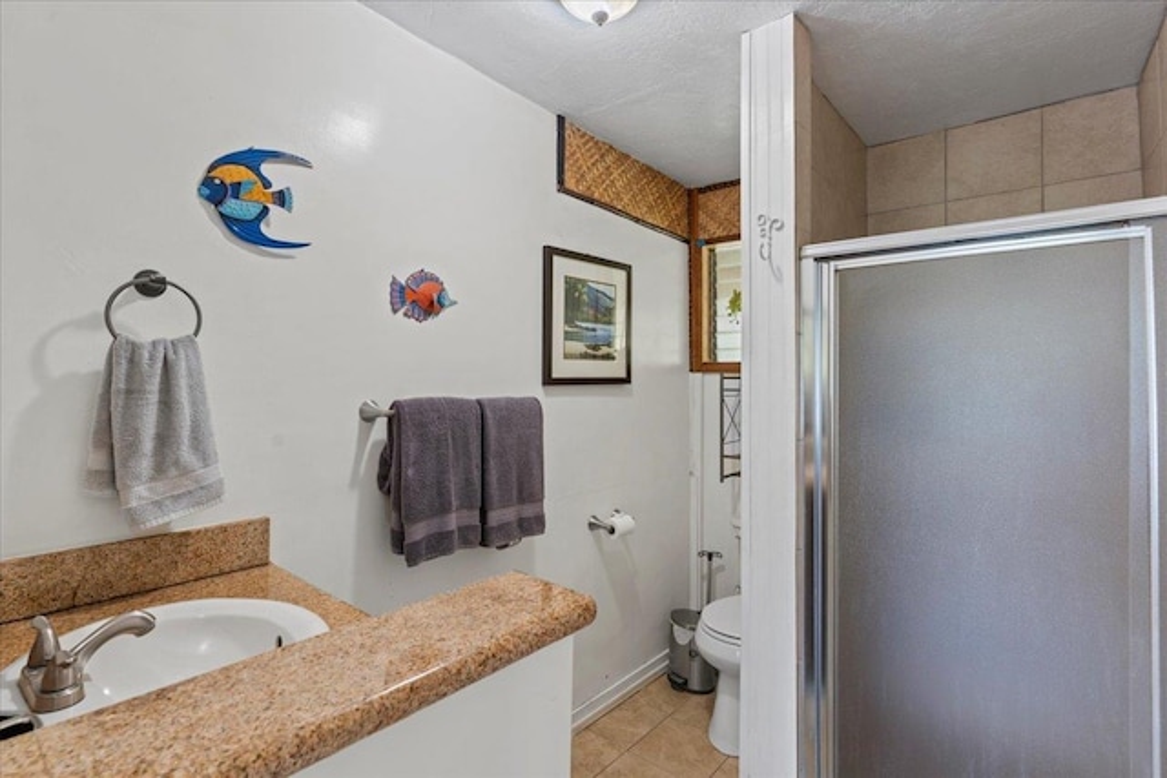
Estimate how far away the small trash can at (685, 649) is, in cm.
253.7
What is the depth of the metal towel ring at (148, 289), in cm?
112.9
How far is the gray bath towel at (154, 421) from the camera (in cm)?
107.4
